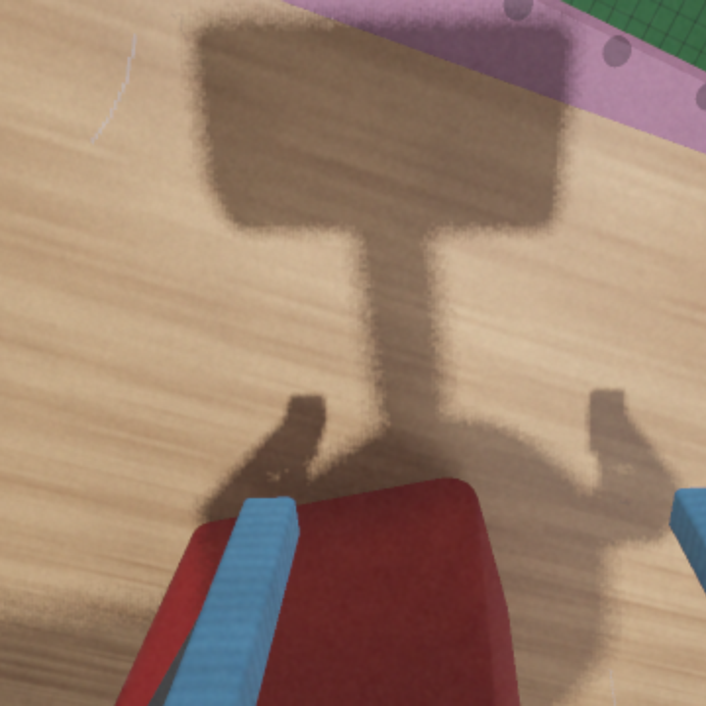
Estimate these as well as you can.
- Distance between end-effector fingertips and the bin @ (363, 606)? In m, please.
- ~0.060 metres.
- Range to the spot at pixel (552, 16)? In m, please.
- ~0.130 metres.
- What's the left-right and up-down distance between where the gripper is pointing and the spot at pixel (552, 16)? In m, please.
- 0.016 metres to the right, 0.079 metres up.
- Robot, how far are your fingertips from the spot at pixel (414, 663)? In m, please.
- ~0.048 metres.
